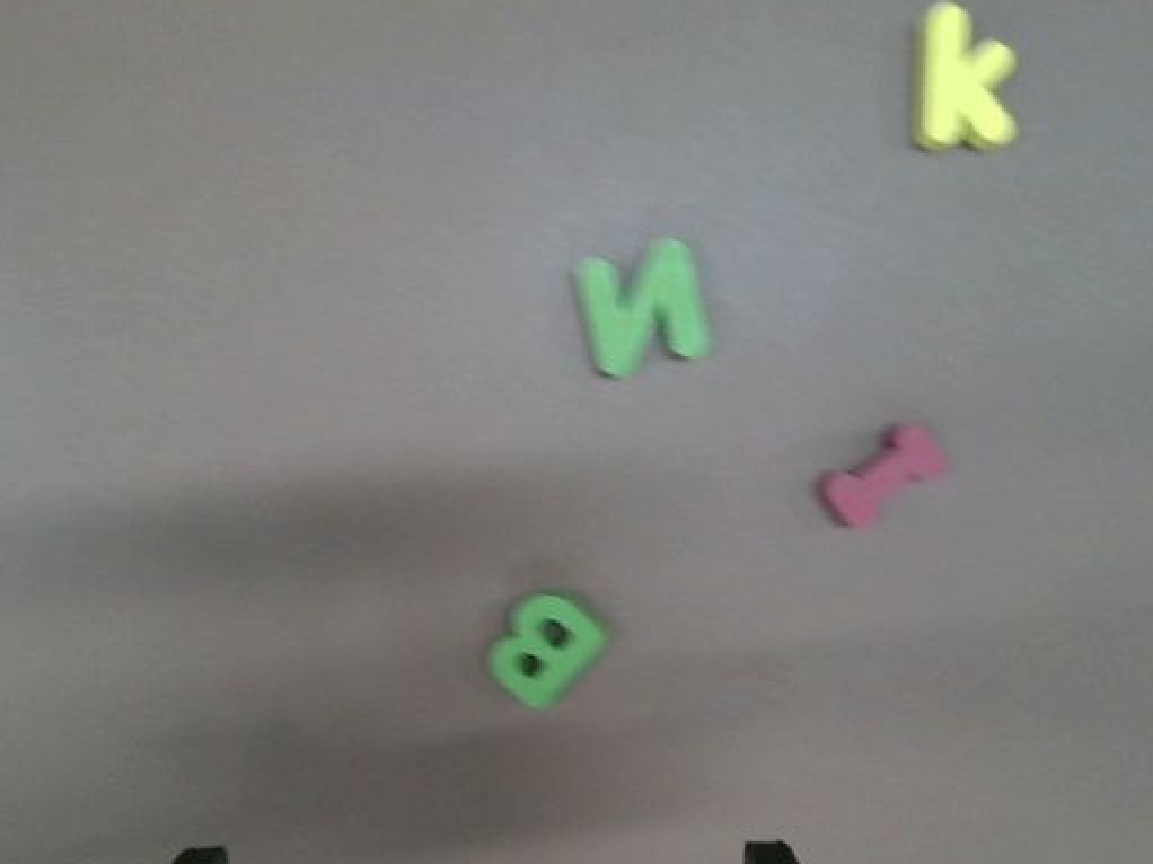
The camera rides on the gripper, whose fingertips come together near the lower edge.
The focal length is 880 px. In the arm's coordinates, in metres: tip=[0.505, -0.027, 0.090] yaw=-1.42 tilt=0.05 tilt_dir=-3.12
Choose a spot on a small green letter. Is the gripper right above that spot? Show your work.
Small green letter: at (553, 644)
Where the gripper would land: (507, 697)
Gap right in the picture ≈ 0.013 m
Gap up in the picture ≈ 0.014 m
Picture right, in the arm's axes = (cos(yaw), sin(yaw)) = (cos(-1.42), sin(-1.42)) = (0.150, -0.989)
Picture up, in the arm's axes = (-sin(yaw), cos(yaw)) = (0.989, 0.150)
Move = gap right × picture right + gap up × picture up = 0.013 × (0.150, -0.989) + 0.014 × (0.989, 0.150) = (0.016, -0.011) m
Target = tip + move = (0.505, -0.027) + (0.016, -0.011) = (0.521, -0.038) m
Distance to move = √(0.016² + (-0.011)²) = 0.019 m
Lined up (within 0.02 m)? 0.019 < 0.02, so yes
